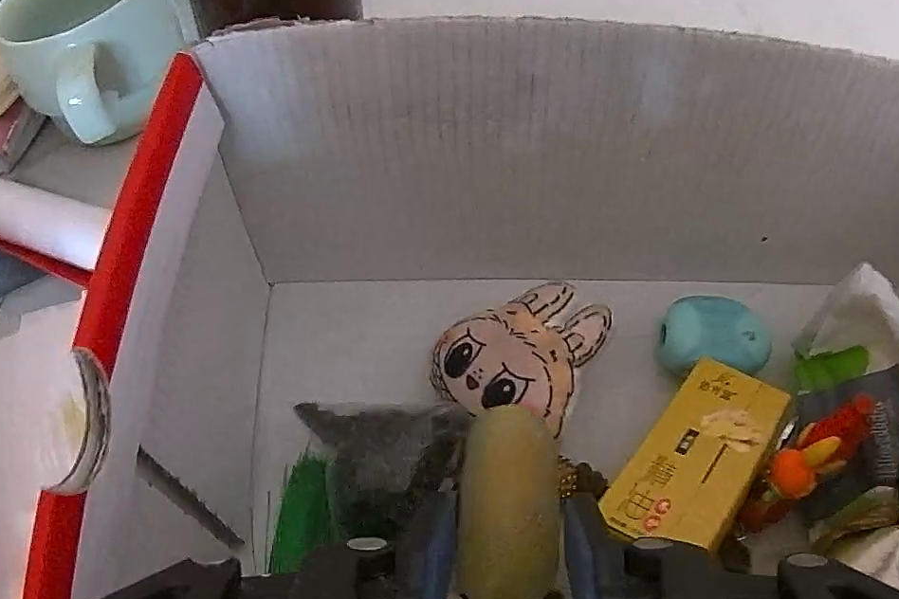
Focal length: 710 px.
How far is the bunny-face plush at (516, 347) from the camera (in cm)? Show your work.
Physical size ≈ 4.1 cm
Endpoints: (461, 319), (578, 378)
Size in pixels = √((578 − 461)² + (378 − 319)²) = 131 px
Distance from the camera = focal length × physical size ÷ size in pixels = 710 × 4.1 ÷ 131 = 22.2 cm
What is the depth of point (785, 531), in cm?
20.4
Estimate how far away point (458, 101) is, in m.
0.186
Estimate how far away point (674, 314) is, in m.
0.230
